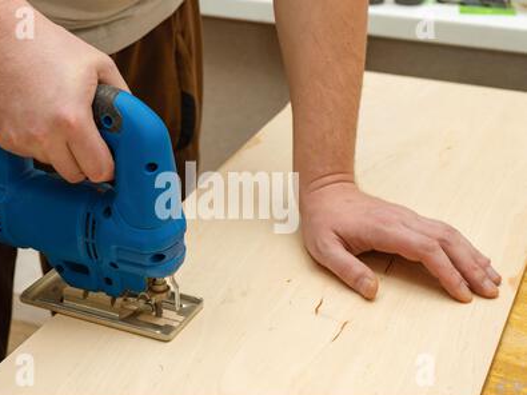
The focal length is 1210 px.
1. So how long's the metal base plate of jigsaw? (Unit: inches) Format: JSON
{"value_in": 6.4}
2. i need the depth for the metal base plate of jigsaw
(Unit: inches) Format: JSON
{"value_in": 45.7}
3. Work out how far the metal base plate of jigsaw at (111, 308) is from the jigsaw handle at (127, 152). (Unit: inches) Format: JSON
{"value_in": 7.4}
